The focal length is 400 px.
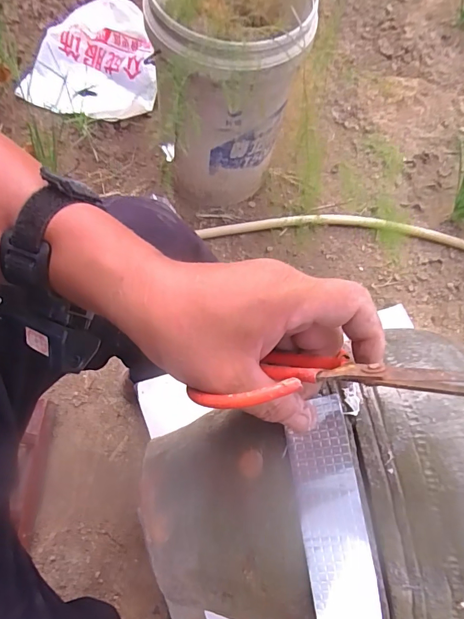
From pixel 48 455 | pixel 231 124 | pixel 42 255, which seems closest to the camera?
pixel 42 255

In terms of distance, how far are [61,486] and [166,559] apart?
54.5 centimetres

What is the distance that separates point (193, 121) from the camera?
0.720m

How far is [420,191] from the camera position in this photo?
1.188 m

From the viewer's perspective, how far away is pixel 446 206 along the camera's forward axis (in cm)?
115.4

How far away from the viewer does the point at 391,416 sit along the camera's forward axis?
23.1 cm

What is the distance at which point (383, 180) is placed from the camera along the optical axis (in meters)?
1.191

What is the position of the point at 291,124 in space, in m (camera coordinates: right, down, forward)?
(0.142, -0.424, 1.198)

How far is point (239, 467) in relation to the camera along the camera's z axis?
249 mm

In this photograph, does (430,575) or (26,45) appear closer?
(430,575)

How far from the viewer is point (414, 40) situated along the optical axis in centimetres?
145.6

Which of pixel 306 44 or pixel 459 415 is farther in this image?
pixel 306 44

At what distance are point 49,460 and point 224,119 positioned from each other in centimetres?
74.1

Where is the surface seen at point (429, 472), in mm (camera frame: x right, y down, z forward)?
(106, 92, 208)

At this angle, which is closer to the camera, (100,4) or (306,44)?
(306,44)

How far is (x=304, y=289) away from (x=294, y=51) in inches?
28.52

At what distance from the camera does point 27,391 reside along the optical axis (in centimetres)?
40.8

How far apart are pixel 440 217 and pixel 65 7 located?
1.184m

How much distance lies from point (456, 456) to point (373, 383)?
0.223 feet

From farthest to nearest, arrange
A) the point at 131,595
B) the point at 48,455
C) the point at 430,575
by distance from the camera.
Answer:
the point at 48,455 → the point at 131,595 → the point at 430,575

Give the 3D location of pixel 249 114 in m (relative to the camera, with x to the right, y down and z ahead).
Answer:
(0.025, -0.332, 0.886)

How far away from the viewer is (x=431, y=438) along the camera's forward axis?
216mm

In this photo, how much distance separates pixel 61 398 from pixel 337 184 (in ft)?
2.861
